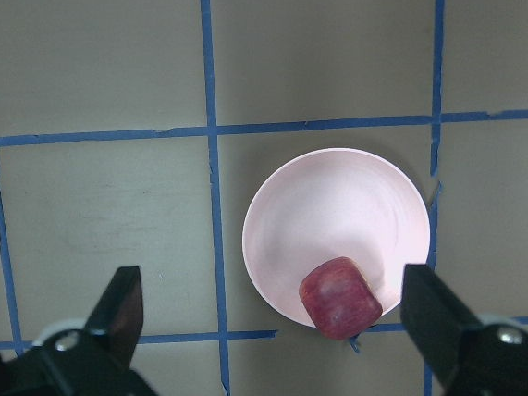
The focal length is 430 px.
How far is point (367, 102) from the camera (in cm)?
45.9
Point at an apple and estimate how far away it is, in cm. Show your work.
Position in the image: (339, 297)
Endpoints: (318, 268), (359, 333)
Apparent size = √((359 − 318)² + (333 − 268)²) = 77 px
Actual size ≈ 7.4 cm
Distance from the camera = focal length × actual size ÷ apparent size = 430 × 7.4 ÷ 77 = 41.3 cm
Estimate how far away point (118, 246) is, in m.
0.48
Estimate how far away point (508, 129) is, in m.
0.46
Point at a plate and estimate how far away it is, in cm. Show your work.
Position in the image: (334, 211)
Endpoints: (242, 251), (428, 219)
Apparent size = √((428 − 242)² + (251 − 219)²) = 189 px
Actual size ≈ 19.7 cm
Distance from the camera = focal length × actual size ÷ apparent size = 430 × 19.7 ÷ 189 = 44.8 cm
